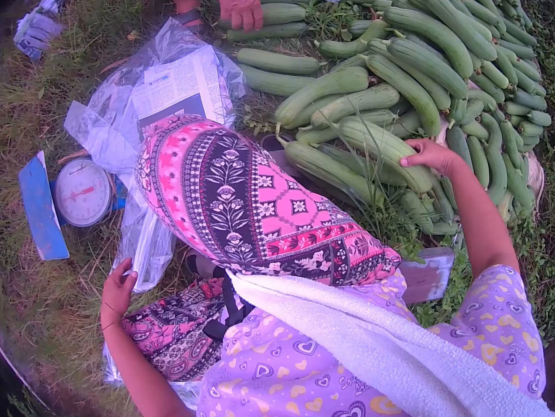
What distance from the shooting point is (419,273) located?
1.750 ft

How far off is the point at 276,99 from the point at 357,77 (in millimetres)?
219

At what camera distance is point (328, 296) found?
0.203m

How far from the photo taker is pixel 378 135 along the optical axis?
42.7 centimetres

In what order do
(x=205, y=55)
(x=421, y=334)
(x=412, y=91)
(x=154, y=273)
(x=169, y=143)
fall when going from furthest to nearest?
(x=154, y=273)
(x=205, y=55)
(x=412, y=91)
(x=169, y=143)
(x=421, y=334)

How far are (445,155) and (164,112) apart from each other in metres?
0.677

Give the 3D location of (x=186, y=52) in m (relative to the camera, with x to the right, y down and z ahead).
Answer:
(-0.253, -0.412, 0.492)

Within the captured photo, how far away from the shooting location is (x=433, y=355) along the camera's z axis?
109mm

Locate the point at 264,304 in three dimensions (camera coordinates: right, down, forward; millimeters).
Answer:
(-16, 103, 239)

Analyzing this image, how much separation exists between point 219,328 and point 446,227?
0.699 meters

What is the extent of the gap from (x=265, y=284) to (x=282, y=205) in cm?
9.5

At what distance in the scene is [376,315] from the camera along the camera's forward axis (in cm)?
16.3

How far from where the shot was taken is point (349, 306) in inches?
7.30

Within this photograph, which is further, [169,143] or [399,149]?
[399,149]

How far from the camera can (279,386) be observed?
15.2 cm

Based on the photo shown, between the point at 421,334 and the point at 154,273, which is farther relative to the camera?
the point at 154,273

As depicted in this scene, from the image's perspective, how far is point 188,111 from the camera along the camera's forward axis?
1.805 feet

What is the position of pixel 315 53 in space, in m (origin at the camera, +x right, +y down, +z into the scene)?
(0.091, -0.410, 0.518)

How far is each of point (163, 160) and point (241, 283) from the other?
17.7 centimetres

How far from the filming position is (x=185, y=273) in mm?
703

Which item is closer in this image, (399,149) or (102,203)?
(399,149)

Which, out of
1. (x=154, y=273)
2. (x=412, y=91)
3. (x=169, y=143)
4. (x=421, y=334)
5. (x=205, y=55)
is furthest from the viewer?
(x=154, y=273)

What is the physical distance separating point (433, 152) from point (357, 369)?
42.8 cm
